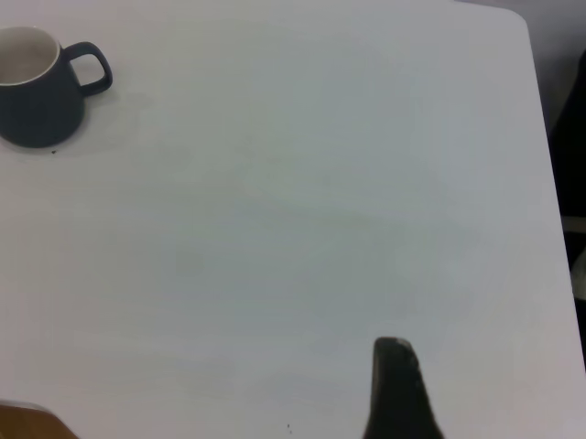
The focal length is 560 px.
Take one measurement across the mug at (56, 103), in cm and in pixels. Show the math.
Physical span: about 10.3 cm
Endpoints: (56, 39), (56, 144)
Span in pixels = 144 - 39 = 105 px
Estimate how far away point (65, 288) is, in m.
0.487
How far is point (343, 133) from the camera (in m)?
0.597
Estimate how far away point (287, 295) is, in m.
0.501
